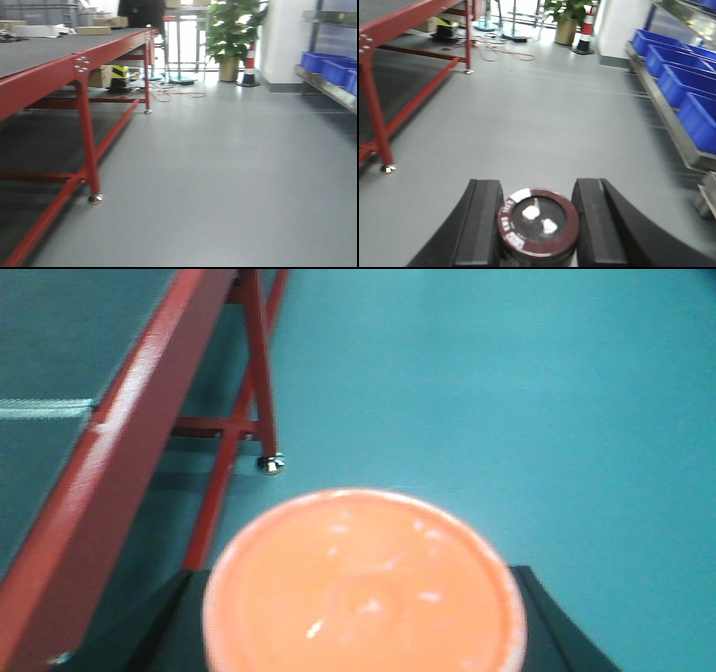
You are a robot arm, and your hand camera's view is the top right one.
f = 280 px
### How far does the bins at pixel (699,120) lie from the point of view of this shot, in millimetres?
1404 millimetres

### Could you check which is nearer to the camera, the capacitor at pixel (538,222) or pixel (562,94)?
the capacitor at pixel (538,222)

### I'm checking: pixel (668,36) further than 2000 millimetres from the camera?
yes

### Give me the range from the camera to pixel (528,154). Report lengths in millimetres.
1744 millimetres

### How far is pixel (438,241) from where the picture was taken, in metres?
0.088 metres

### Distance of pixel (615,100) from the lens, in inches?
95.1 inches

